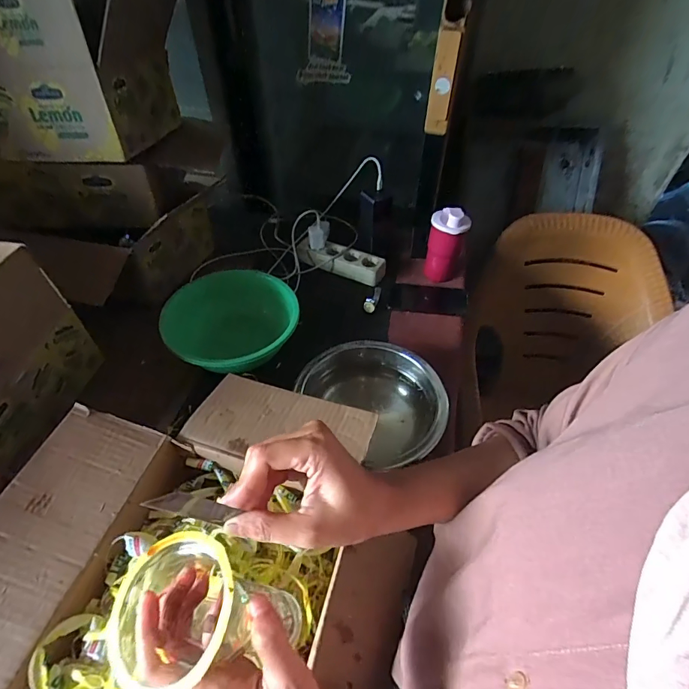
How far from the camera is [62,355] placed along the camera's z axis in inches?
25.42

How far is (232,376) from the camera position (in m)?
0.60

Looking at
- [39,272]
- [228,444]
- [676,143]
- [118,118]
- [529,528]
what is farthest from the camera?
[676,143]

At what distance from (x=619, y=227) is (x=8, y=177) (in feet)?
4.40

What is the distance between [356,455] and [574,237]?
0.94m

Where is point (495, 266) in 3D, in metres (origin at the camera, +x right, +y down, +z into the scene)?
(0.399, -0.205, 1.110)

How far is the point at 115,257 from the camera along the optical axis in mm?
728

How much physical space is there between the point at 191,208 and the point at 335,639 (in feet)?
2.60

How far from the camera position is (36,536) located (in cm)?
42.4

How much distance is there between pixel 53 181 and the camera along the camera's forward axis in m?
0.73

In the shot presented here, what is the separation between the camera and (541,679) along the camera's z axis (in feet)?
0.64

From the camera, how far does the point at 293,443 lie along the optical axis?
0.25m

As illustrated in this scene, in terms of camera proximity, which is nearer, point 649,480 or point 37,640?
point 649,480

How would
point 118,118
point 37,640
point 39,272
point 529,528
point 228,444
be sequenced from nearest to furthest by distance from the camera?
point 529,528 → point 37,640 → point 228,444 → point 39,272 → point 118,118

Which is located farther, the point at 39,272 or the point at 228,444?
the point at 39,272

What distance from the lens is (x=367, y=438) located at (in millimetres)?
521

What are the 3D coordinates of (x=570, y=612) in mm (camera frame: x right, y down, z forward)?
(109, 128, 202)

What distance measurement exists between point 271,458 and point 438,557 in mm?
170

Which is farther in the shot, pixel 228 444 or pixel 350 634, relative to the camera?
pixel 228 444

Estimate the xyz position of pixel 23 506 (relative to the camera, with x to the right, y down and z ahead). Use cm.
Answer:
(-33.2, 16.8, 43.6)

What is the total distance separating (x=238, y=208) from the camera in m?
1.03

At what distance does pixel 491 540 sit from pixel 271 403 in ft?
1.18

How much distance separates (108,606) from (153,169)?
25.91 inches
